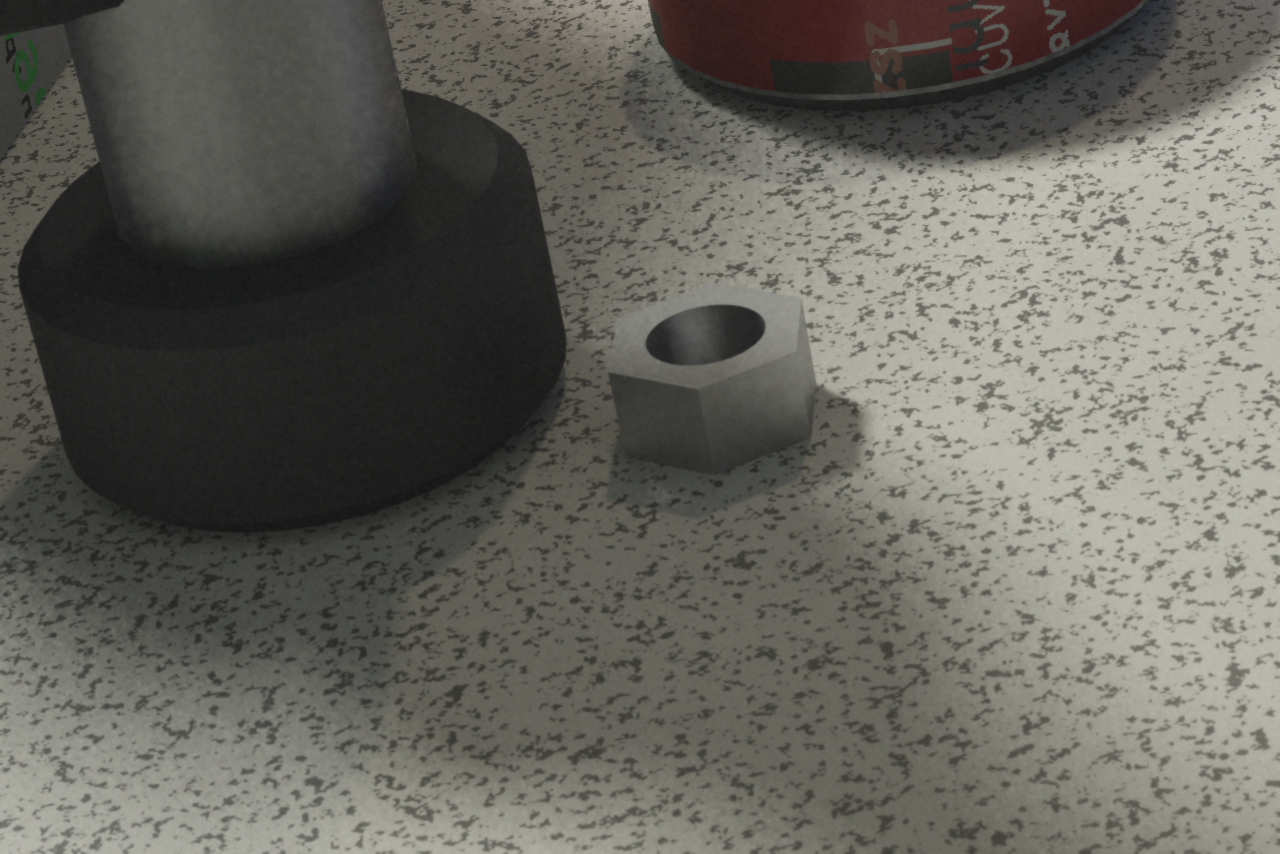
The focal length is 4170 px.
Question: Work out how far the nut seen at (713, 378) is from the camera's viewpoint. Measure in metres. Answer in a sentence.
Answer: The depth is 0.554 m.

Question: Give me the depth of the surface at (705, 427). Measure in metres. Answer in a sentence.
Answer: It's 0.556 m away.

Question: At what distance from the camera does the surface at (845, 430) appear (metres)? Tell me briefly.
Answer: Roughly 0.564 m from the viewpoint.

